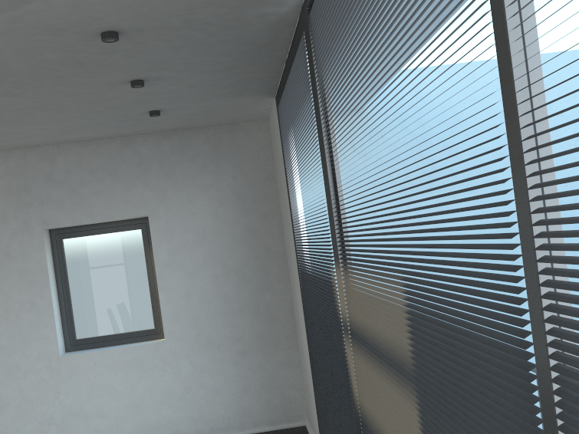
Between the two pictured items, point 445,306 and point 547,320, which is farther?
point 445,306

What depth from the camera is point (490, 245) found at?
1.24 m

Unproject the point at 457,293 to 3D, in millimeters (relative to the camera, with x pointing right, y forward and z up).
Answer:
(380, 1539, -173)

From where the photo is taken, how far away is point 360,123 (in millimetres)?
2359

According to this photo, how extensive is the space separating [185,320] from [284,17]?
328 centimetres

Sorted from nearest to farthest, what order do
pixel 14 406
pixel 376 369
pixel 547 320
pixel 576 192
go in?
pixel 576 192 → pixel 547 320 → pixel 376 369 → pixel 14 406

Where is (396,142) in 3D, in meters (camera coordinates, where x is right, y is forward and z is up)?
(0.30, 1.90, 0.21)

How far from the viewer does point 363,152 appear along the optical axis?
237 centimetres

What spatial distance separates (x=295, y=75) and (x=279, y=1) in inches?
26.0

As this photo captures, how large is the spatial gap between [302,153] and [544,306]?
3.00 metres

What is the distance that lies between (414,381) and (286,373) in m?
4.12

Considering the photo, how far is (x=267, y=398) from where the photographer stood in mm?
5891

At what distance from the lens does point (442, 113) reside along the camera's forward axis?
1.50 meters

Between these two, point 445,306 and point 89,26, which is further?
point 89,26

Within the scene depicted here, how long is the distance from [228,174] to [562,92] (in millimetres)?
5101

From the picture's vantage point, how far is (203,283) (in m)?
5.89

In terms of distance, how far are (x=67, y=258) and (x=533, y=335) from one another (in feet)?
17.9

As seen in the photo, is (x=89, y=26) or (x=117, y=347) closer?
(x=89, y=26)

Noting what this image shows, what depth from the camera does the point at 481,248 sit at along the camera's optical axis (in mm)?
1269

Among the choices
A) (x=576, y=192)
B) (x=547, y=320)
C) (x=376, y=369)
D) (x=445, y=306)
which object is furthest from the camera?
(x=376, y=369)

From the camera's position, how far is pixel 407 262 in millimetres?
1947

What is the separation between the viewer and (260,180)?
597 cm

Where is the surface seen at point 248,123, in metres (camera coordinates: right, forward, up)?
(-0.36, 5.98, 0.82)
